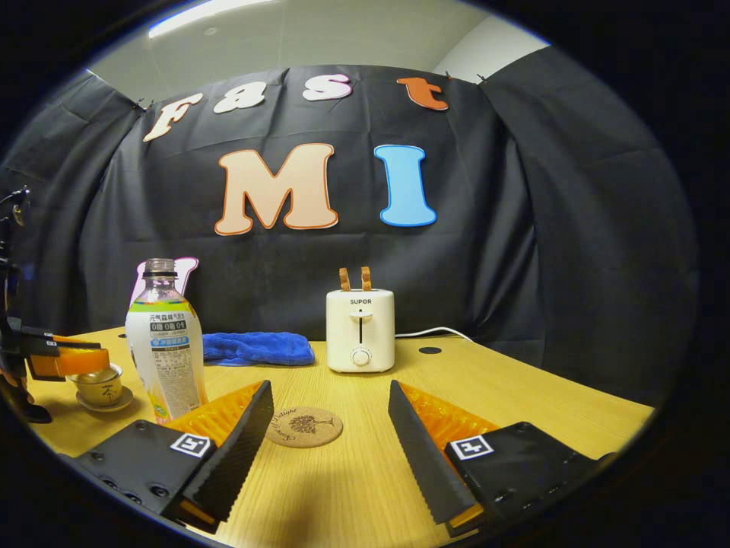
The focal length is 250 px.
Input: is the point at column 259, row 253 more distant from the lens than the point at column 259, row 364
Return JSON.
Output: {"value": true}
Input: how far apart the point at column 407, row 261 and the point at column 145, row 329
Give it in cm. Return JSON.
Output: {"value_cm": 73.0}
Input: Depth to the point at column 240, row 417, please. Give it in cm. Return JSON.
Output: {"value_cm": 8.9}
